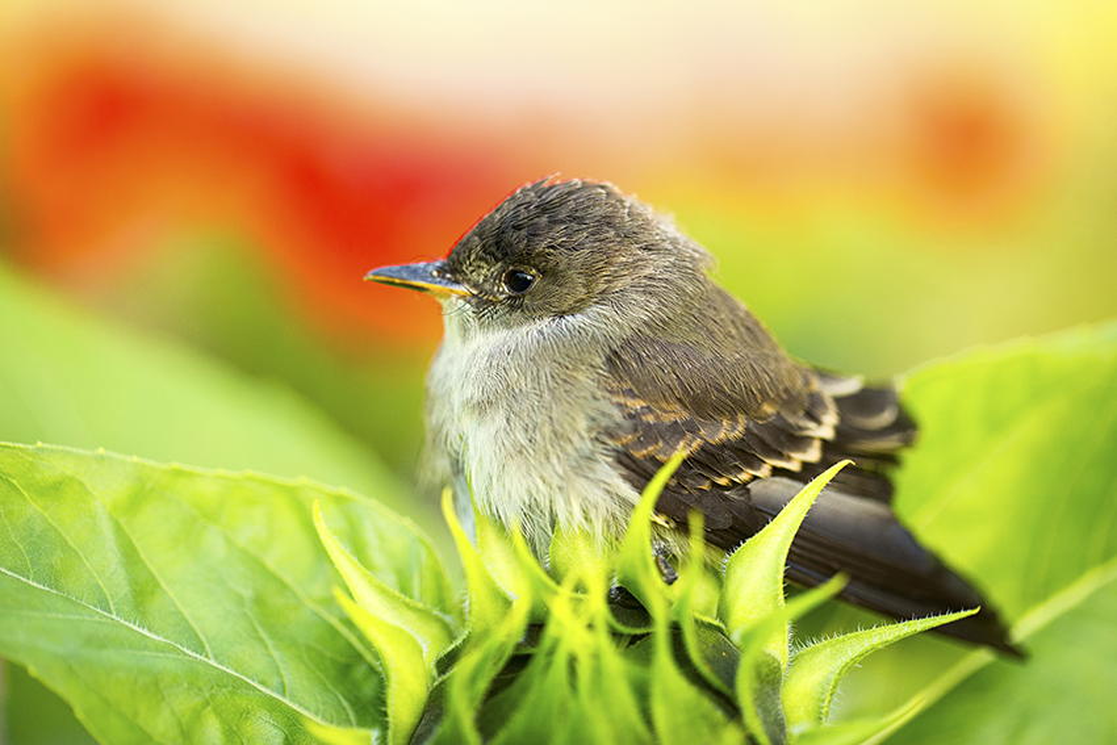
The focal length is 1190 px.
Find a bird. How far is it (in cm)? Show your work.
Location: (655, 388)
Endpoints: (381, 267), (1017, 651)
Apparent size = √((1017 - 381)² + (651 - 267)²) = 743 px
Actual size ≈ 13.1 cm
Depth = focal length × actual size / apparent size = 1190 × 13.1 / 743 = 21.0 cm
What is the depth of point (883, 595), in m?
0.200
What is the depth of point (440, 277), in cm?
22.9
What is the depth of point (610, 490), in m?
0.191
